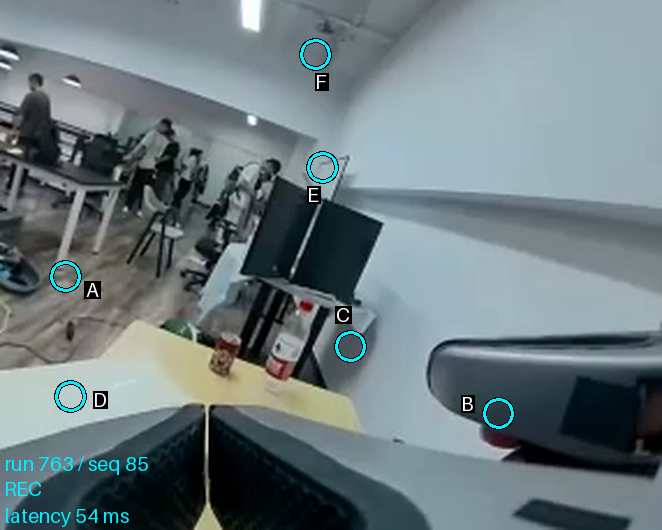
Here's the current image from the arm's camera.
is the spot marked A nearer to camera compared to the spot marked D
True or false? False
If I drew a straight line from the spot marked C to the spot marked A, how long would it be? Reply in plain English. The actual distance between the spot marked C and the spot marked A is close to 214 centimetres.
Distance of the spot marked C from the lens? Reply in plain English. The scene depth at the spot marked C is 243 centimetres.
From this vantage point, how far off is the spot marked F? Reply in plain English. From where the picture was taken, the spot marked F is about 443 centimetres away.
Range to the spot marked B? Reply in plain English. The spot marked B appears at a camera distance of 12 centimetres.
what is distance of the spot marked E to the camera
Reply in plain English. In this image, the depth of the spot marked E is roughly 390 centimetres.
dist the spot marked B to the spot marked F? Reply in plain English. The distance of the spot marked B from the spot marked F is about 521 centimetres.
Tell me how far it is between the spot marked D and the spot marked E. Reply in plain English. distance from the spot marked D to the spot marked E is roughly 375 centimetres
